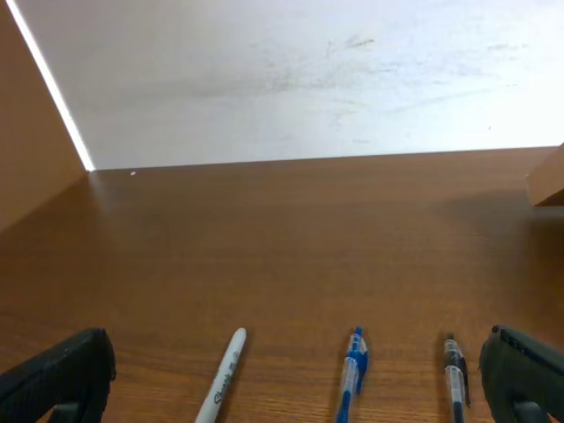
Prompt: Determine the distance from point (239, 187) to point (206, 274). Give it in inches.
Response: 8 inches

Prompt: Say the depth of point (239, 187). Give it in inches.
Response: 23 inches

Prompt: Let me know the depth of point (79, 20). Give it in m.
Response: 0.61 meters

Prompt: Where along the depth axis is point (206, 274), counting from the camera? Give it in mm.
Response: 409 millimeters

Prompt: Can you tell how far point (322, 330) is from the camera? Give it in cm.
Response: 31 centimeters

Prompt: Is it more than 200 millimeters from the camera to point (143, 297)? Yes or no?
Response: Yes

